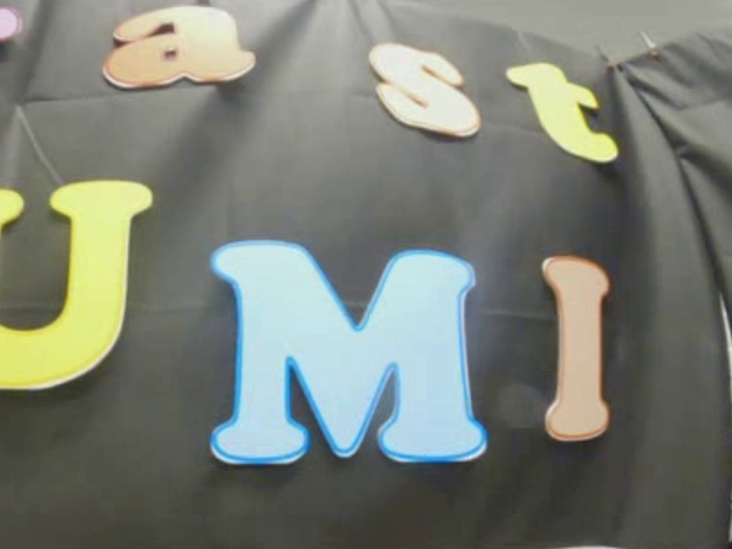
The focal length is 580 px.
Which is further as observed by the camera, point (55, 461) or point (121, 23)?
point (121, 23)

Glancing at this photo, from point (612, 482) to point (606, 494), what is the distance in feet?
0.072

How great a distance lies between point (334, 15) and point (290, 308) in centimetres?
60.8

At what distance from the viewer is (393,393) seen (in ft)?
2.336

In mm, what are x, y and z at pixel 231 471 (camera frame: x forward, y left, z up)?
(626, 154, -266)

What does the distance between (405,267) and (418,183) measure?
0.486ft

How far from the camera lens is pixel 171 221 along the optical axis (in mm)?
705

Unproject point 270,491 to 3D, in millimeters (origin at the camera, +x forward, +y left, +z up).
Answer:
(637, 107, -296)

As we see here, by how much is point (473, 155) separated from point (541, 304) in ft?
0.855

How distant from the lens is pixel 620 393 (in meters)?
0.793

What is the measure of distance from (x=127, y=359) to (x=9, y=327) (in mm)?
159

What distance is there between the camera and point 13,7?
30.77 inches

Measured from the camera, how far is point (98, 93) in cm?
74.7

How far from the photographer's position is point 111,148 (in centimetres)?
71.9

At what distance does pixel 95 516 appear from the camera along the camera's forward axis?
55.2 centimetres

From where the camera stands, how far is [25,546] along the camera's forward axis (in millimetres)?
509

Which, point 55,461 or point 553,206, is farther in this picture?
point 553,206

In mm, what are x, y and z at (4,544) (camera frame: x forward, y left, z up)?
(500, 418, -360)

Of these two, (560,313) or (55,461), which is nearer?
(55,461)

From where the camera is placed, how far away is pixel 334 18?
90.8cm

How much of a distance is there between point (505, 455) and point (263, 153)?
0.551m
